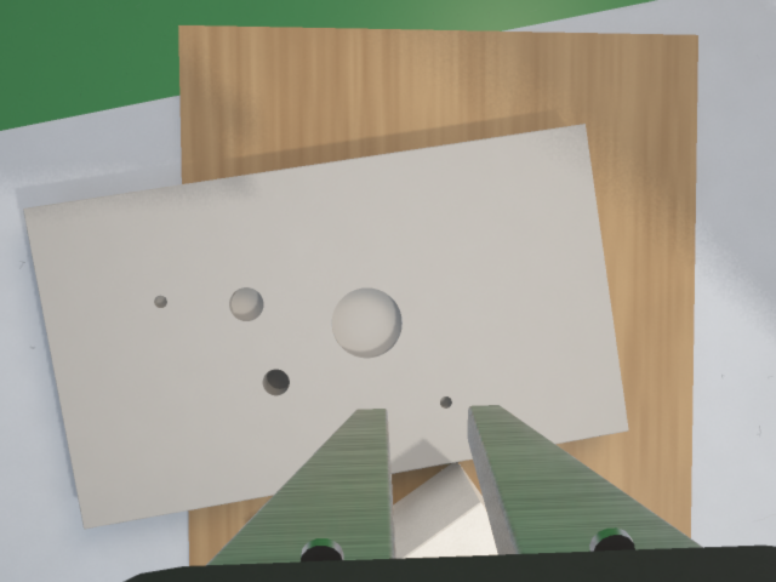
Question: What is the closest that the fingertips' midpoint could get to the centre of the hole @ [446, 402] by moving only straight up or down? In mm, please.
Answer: ~30mm.

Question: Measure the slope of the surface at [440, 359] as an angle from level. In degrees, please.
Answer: ~0°.

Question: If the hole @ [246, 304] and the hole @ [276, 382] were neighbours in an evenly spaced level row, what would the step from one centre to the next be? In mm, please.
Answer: ~32mm.

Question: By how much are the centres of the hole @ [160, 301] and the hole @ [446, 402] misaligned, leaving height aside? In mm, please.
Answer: ~115mm.

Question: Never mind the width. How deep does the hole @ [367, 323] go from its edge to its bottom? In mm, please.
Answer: ~4mm.

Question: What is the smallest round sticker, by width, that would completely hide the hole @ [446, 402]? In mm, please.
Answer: ~5mm.

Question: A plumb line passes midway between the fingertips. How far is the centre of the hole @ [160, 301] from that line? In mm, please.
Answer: ~88mm.

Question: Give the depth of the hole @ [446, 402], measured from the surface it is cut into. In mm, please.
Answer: ~4mm.

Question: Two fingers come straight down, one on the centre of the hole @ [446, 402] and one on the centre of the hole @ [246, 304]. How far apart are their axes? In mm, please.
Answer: ~85mm.

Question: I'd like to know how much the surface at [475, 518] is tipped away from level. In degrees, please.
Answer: ~0°.

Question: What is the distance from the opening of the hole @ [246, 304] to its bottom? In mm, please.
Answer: ~5mm.

